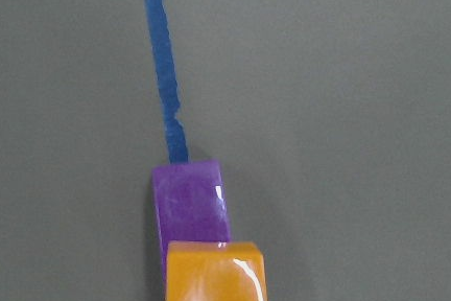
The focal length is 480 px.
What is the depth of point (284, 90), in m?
0.241
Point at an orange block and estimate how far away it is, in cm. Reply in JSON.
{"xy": [216, 290], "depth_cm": 15.3}
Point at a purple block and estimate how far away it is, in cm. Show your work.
Position in the image: (189, 198)
Edges: (158, 221), (225, 213)
Size in pixels = sqrt((225 - 158)^2 + (221 - 213)^2) = 67 px
True size: about 3.1 cm
Distance = focal length * true size / size in pixels = 480 * 3.1 / 67 = 22.2 cm
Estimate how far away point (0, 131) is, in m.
0.240
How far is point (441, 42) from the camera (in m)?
0.242
